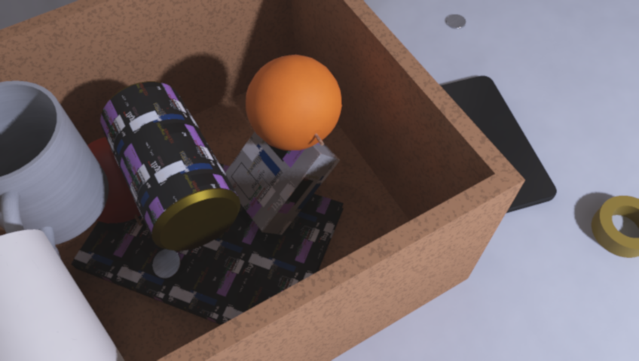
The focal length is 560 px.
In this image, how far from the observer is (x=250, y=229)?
500 mm

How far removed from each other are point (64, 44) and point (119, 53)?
46 millimetres

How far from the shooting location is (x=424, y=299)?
0.460 m

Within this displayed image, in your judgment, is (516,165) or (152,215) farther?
(516,165)

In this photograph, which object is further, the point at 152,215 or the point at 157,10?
the point at 157,10

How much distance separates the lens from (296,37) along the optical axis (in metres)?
0.563

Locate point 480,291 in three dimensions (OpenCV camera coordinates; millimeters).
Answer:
(139, 96, 480)

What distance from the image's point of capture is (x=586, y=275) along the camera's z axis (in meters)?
0.485

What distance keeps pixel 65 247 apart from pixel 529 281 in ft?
1.363

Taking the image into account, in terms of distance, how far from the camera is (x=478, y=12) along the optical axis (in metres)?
0.652

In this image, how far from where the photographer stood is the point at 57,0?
68.0 centimetres

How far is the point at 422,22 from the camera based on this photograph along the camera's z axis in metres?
0.645

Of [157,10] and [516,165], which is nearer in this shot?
[157,10]

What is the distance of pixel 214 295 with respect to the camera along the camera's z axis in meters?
0.469

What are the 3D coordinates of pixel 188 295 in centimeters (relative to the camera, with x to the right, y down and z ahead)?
(-11.1, 9.7, 47.0)

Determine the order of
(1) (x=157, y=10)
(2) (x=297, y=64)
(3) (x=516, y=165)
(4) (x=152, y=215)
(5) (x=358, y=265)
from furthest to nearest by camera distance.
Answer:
(3) (x=516, y=165) > (1) (x=157, y=10) > (2) (x=297, y=64) > (4) (x=152, y=215) > (5) (x=358, y=265)

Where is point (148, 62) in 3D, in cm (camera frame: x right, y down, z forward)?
(-15.2, -10.5, 49.7)

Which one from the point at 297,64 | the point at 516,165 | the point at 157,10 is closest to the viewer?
the point at 297,64

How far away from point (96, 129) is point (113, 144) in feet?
0.423

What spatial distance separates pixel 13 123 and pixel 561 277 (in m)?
0.459

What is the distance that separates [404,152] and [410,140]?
23 millimetres

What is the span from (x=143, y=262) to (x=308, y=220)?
0.489 ft

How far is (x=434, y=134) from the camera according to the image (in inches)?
15.42
